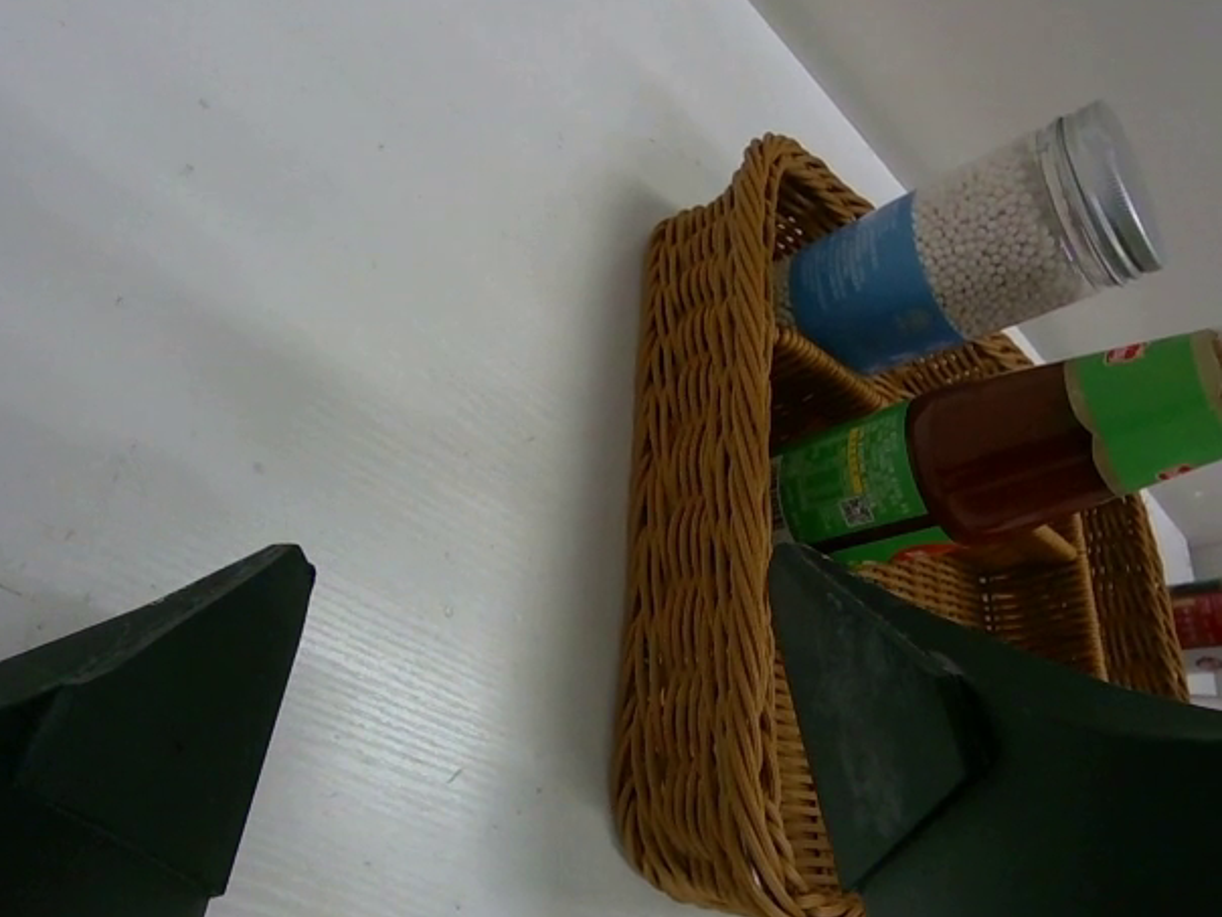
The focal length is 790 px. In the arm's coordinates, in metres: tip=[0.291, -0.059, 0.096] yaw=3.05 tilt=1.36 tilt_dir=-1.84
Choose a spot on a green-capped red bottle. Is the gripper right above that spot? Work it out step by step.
Green-capped red bottle: pixel (976, 462)
Spot straight below the gripper: (338, 635)
Error right in the image ≈ 0.142 m
Error up in the image ≈ 0.051 m
Image right, in the arm's axes = (cos(yaw), sin(yaw)) = (cos(3.05), sin(3.05)) = (-0.996, 0.091)
Image up, in the arm's axes = (-sin(yaw), cos(yaw)) = (-0.091, -0.996)
Move = error right × image right + error up × image up = 0.142 × (-0.996, 0.091) + 0.051 × (-0.091, -0.996) = (-0.146, -0.038) m
Goal = tip + move = (0.291, -0.059) + (-0.146, -0.038) = (0.145, -0.097) m
Distance to move = √((-0.146)² + (-0.038)²) = 0.151 m
Lined up (within 0.02 m)? 0.151 ≥ 0.02, so no
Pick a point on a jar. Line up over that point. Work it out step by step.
Jar: pixel (1040, 225)
Spot straight below the gripper: (338, 635)
Error right in the image ≈ 0.149 m
Error up in the image ≈ 0.123 m
Image right, in the arm's axes = (cos(yaw), sin(yaw)) = (cos(3.05), sin(3.05)) = (-0.996, 0.091)
Image up, in the arm's axes = (-sin(yaw), cos(yaw)) = (-0.091, -0.996)
Move = error right × image right + error up × image up = 0.149 × (-0.996, 0.091) + 0.123 × (-0.091, -0.996) = (-0.160, -0.109) m
Goal = tip + move = (0.291, -0.059) + (-0.160, -0.109) = (0.131, -0.168) m
Distance to move = √((-0.160)² + (-0.109)²) = 0.194 m
Lined up to begin with (within 0.02 m)? 0.194 ≥ 0.02, so no
